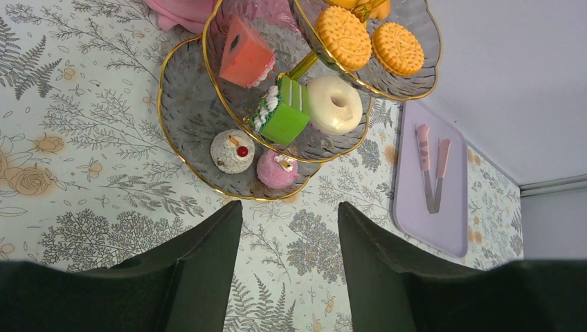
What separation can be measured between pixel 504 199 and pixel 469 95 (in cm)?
31.9

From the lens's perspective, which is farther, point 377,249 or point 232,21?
point 232,21

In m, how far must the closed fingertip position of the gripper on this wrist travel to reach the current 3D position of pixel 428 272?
0.09

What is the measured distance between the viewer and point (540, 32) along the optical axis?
1.624ft

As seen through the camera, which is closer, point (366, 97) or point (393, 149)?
point (366, 97)

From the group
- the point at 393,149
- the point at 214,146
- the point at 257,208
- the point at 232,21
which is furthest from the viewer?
the point at 393,149

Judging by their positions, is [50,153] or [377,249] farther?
[50,153]

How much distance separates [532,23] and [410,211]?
37.2 centimetres

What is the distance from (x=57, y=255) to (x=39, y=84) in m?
0.17

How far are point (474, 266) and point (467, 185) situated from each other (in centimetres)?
18.2

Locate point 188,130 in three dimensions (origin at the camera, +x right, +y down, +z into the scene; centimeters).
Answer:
(-13.2, -4.8, 36.8)

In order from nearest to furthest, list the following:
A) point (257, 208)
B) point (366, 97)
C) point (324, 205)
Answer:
point (366, 97)
point (257, 208)
point (324, 205)

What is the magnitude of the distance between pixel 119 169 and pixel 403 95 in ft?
0.96

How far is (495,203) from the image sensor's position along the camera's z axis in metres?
0.74

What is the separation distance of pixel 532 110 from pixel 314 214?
557 millimetres

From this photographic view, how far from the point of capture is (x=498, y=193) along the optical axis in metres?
0.76

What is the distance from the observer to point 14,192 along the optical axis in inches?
10.60

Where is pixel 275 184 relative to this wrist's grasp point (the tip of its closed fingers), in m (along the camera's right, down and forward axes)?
(-0.023, 0.001, 0.239)

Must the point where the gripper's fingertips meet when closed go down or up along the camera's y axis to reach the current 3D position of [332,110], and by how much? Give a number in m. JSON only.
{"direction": "up", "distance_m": 0.079}

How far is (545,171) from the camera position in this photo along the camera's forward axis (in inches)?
31.37

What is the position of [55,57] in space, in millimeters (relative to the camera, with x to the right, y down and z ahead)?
(-255, -120, 314)

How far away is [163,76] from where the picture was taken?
33.7 centimetres

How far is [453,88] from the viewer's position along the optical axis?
647 millimetres

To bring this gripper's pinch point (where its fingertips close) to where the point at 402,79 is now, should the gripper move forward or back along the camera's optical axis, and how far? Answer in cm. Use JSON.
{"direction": "forward", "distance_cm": 9.7}

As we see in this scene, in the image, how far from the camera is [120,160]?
32.2 centimetres

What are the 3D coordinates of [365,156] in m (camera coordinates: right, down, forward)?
(0.126, -0.022, 0.530)

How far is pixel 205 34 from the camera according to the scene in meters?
0.25
